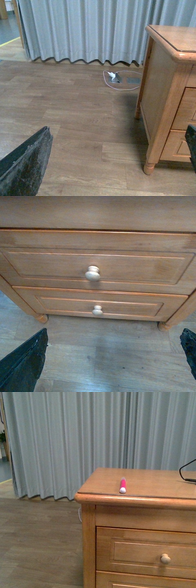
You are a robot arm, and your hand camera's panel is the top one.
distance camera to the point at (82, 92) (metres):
1.24
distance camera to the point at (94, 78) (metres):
1.46
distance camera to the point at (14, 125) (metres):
0.92
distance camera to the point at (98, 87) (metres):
1.32
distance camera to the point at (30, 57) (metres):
1.80
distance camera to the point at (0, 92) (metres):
1.20
